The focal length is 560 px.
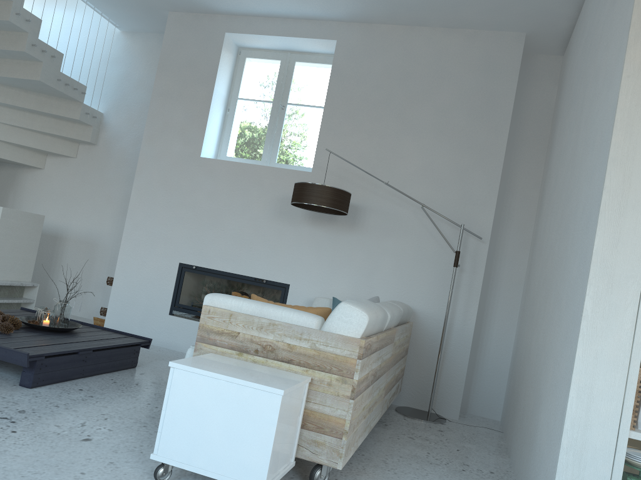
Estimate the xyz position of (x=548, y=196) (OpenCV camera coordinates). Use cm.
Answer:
(168, -37, 411)

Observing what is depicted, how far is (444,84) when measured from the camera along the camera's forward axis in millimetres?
4733

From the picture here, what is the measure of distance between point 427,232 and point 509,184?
0.92 meters

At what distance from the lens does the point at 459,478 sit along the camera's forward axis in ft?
9.88

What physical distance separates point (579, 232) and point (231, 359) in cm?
169

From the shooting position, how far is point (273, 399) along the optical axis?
212 centimetres

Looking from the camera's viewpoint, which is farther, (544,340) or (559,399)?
(544,340)

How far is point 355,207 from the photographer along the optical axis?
4.83 metres

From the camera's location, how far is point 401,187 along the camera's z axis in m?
4.74

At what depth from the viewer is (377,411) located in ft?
10.8

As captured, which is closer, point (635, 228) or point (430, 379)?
point (635, 228)

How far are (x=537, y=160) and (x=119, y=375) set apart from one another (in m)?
3.81

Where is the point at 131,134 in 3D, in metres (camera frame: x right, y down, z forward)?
(-2.09, -1.25, 6.11)

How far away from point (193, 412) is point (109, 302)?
353 cm

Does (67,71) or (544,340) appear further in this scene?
(67,71)

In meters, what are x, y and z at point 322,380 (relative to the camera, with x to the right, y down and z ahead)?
(0.01, 0.59, 2.47)

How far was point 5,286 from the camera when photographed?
520 centimetres

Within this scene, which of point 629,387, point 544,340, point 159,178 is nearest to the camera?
point 629,387

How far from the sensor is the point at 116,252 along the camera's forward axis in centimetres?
602

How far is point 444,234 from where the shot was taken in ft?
15.1

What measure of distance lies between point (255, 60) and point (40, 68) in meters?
2.05

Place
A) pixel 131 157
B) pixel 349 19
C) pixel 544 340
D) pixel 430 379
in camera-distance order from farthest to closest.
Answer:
pixel 131 157
pixel 349 19
pixel 430 379
pixel 544 340

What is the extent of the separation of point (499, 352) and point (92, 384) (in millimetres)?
3241
